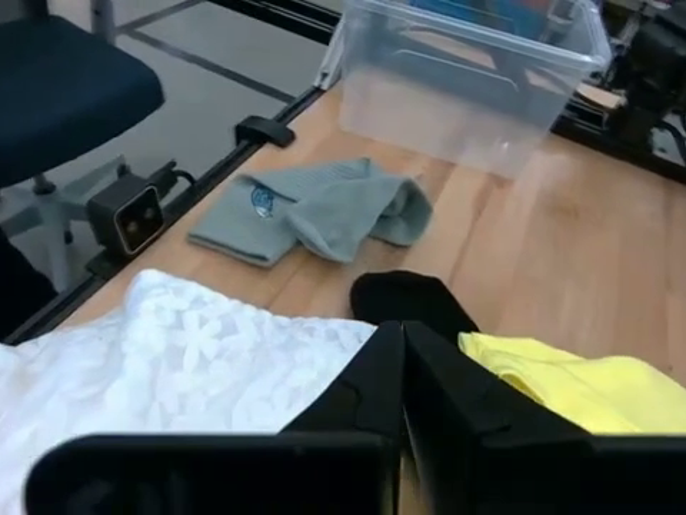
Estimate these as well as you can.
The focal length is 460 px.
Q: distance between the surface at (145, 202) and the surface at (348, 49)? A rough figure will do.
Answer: The distance is about 243 mm.
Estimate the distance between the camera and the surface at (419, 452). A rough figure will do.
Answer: About 87 mm.
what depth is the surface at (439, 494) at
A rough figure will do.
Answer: It's about 74 mm away.
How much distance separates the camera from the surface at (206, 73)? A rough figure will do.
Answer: The camera is 2105 mm from the surface at (206, 73).
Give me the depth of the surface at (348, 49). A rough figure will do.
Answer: 448 mm.
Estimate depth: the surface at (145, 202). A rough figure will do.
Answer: Close to 353 mm.
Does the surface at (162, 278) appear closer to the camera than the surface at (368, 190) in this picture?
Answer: yes
